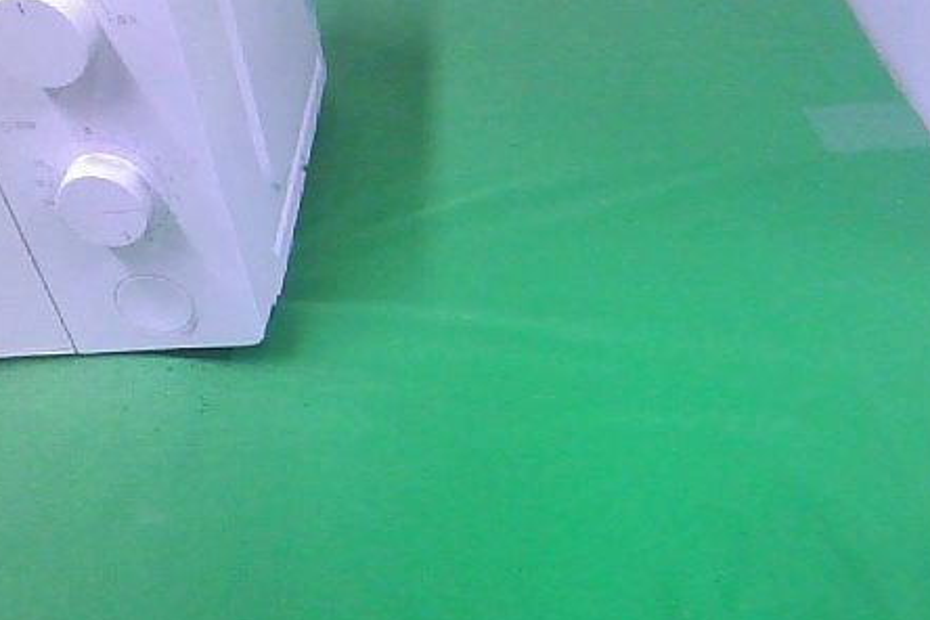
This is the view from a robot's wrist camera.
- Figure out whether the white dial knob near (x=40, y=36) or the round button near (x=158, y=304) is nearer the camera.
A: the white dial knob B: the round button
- A
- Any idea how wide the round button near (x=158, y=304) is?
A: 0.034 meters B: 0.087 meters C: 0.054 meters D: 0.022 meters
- A
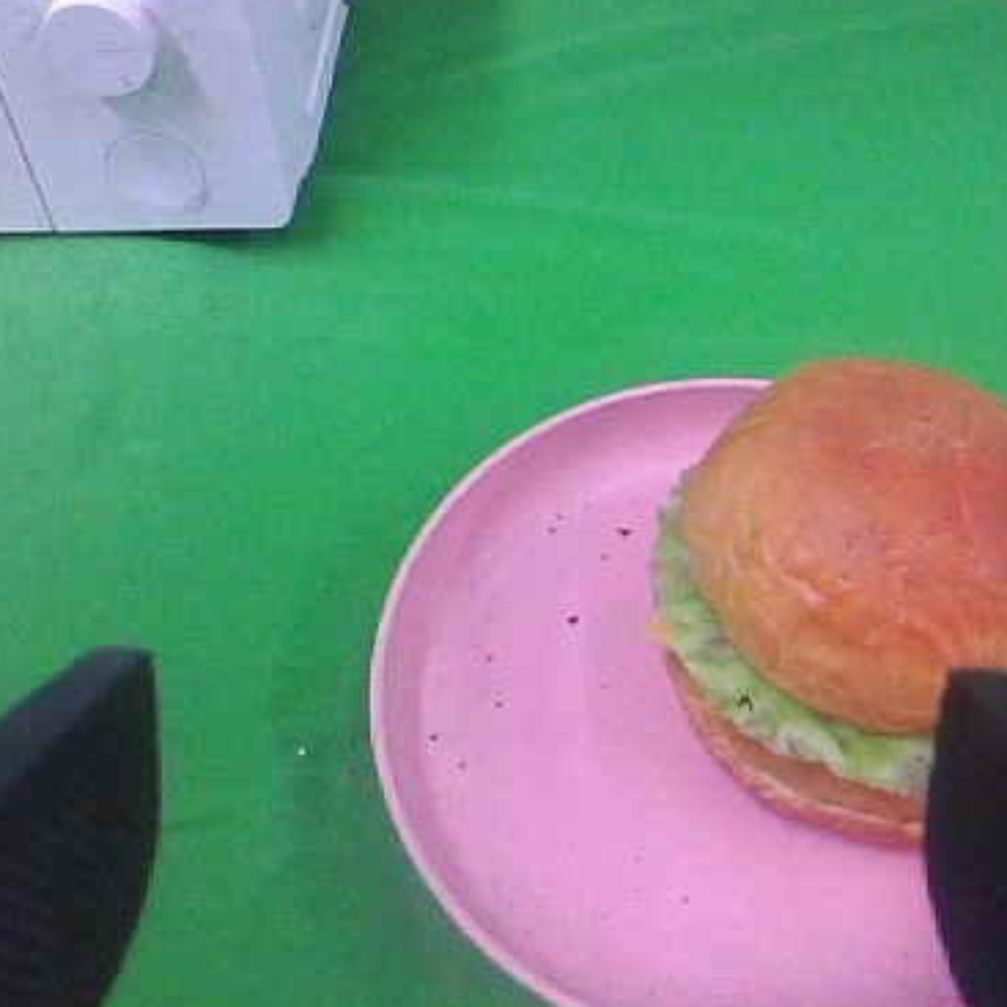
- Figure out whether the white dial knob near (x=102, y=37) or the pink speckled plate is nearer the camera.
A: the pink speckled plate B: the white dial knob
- A
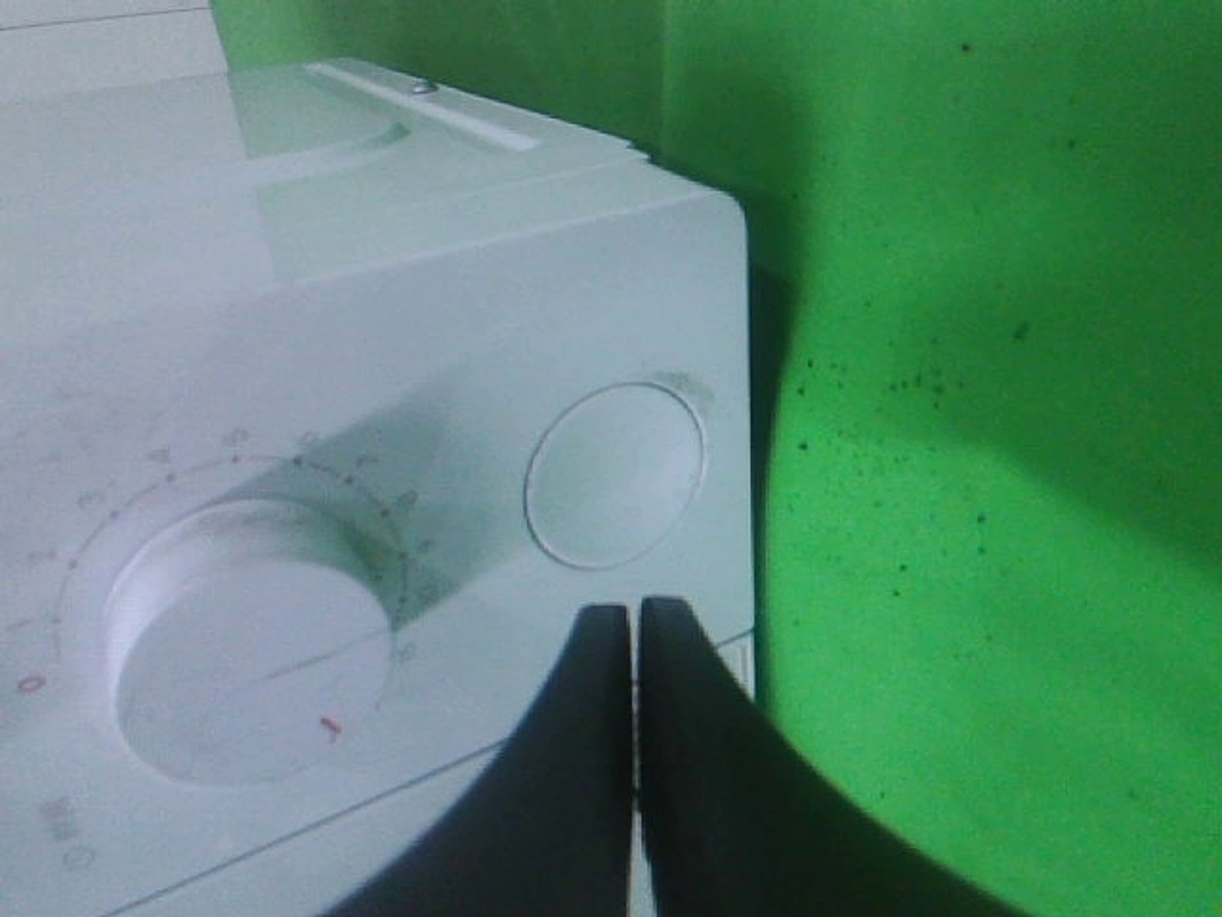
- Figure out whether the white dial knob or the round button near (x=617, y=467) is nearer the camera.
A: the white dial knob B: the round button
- A
